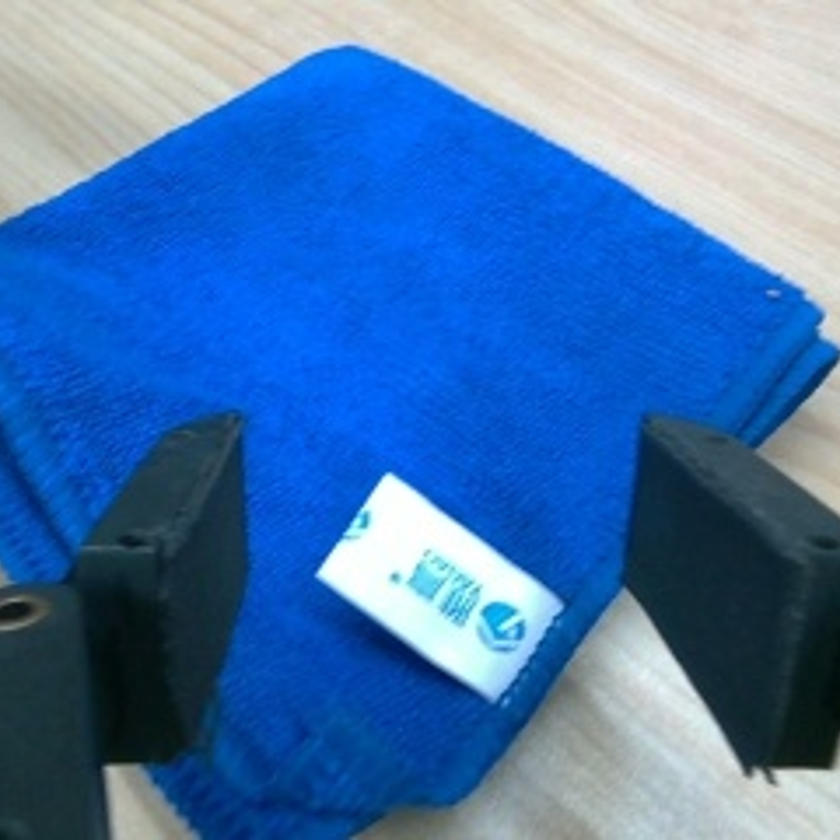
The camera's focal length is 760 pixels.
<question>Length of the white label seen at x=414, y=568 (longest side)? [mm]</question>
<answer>I'd guess 35mm.</answer>
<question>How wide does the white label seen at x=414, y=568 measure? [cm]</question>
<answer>It measures about 1.9cm.</answer>
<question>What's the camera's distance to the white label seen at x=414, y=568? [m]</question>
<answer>0.118m or so.</answer>
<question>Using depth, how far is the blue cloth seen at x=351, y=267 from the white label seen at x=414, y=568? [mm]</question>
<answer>Somewhere around 81mm.</answer>
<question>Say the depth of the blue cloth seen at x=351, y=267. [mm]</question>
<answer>About 174mm from the camera.</answer>
